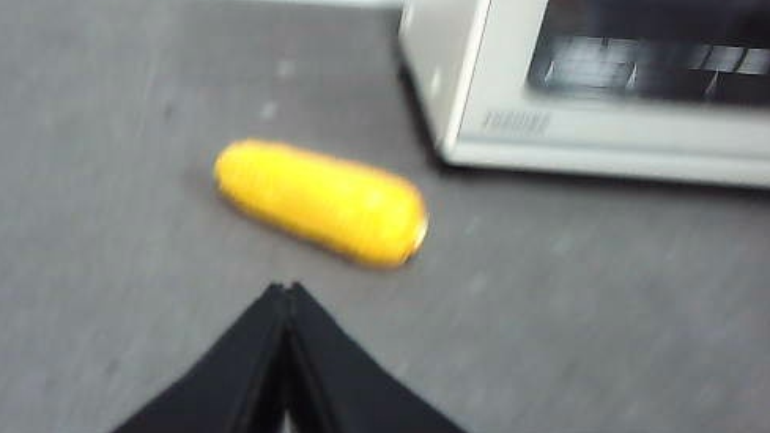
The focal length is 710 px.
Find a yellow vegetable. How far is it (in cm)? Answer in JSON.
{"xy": [322, 202], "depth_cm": 39.2}
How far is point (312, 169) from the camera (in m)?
0.41
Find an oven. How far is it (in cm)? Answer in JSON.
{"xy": [602, 19], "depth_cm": 40.8}
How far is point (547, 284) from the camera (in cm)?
39.9
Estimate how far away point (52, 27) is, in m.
0.65
